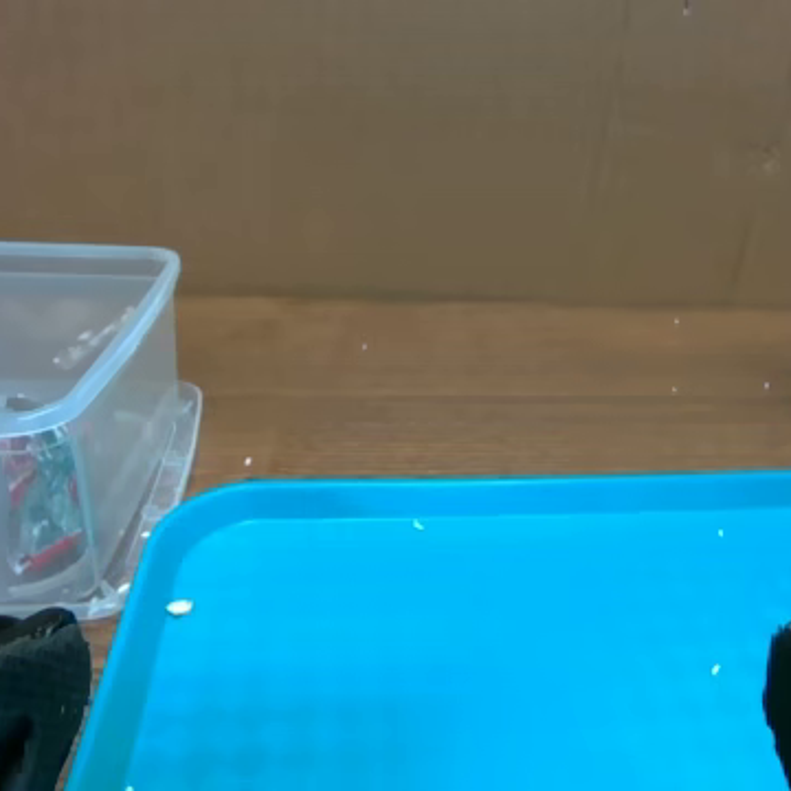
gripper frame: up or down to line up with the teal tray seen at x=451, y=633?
down

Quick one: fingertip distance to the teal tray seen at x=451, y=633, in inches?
8.6

